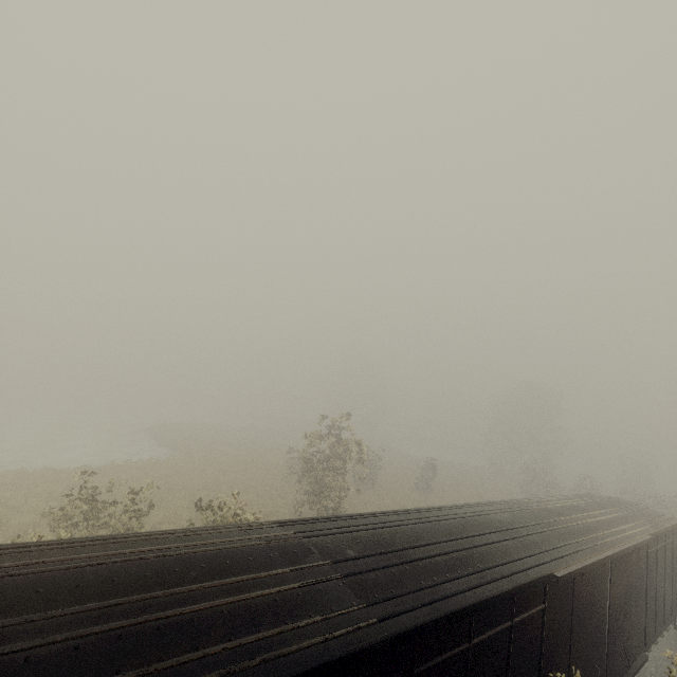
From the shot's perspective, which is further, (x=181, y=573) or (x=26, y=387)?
(x=26, y=387)

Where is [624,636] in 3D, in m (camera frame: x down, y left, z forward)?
(8.45, -8.12, 9.60)

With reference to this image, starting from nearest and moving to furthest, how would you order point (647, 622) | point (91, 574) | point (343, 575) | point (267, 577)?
point (91, 574)
point (267, 577)
point (343, 575)
point (647, 622)

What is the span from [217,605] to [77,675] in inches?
52.3

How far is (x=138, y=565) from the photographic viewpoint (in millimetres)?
4277

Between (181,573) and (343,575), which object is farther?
(343,575)

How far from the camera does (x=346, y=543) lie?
5953 millimetres

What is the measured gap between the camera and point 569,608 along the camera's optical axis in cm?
745

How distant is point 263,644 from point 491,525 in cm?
686

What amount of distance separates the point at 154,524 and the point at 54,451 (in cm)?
1759

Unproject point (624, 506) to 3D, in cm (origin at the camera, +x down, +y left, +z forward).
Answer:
(701, -1197, 1416)

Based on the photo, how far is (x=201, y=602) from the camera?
387 centimetres

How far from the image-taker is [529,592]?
20.9 feet

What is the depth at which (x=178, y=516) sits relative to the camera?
18156 mm

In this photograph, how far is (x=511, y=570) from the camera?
6480 mm

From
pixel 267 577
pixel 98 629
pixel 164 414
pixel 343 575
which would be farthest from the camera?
pixel 164 414

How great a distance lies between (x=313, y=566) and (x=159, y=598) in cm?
209

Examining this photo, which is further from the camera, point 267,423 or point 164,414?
point 267,423

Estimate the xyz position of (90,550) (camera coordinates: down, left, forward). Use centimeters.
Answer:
(286, 335, 457)
